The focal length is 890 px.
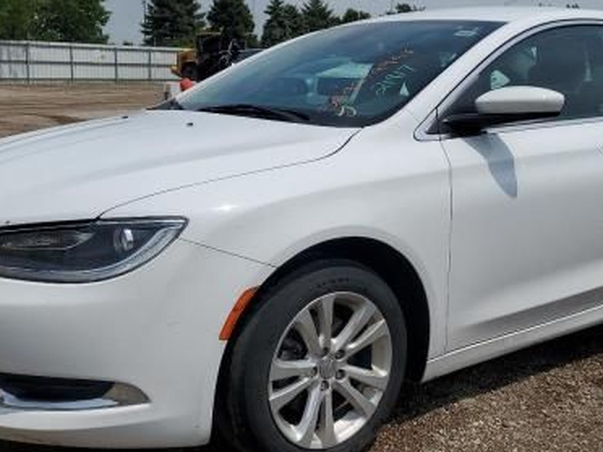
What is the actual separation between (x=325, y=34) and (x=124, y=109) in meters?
19.1

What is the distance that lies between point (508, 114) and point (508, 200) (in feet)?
1.07

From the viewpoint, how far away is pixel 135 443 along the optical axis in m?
2.56

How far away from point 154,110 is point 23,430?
1.86 m

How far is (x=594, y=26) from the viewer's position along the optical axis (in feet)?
12.8

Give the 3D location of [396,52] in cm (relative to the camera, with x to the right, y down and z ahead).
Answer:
(38, -69, 355)

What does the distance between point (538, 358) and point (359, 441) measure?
143 centimetres

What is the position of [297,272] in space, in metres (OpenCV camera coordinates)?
(-0.01, 0.14, 2.73)

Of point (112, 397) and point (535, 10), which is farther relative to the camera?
point (535, 10)

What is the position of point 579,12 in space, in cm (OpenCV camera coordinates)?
(123, -95, 392)

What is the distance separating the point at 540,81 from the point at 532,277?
2.69 ft

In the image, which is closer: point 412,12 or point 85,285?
point 85,285

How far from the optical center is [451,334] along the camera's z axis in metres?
3.17

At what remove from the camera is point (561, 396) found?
144 inches

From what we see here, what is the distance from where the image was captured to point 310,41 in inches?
167

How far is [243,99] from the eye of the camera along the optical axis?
3701mm

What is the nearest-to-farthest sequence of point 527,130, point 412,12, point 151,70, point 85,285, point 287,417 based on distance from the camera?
1. point 85,285
2. point 287,417
3. point 527,130
4. point 412,12
5. point 151,70

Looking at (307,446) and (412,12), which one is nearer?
(307,446)

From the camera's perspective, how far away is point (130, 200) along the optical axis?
2.53 meters

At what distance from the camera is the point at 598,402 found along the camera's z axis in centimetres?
359

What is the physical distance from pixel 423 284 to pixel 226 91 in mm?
1415

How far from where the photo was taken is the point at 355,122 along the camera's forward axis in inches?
122

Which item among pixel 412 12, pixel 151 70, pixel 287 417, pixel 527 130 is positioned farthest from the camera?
pixel 151 70
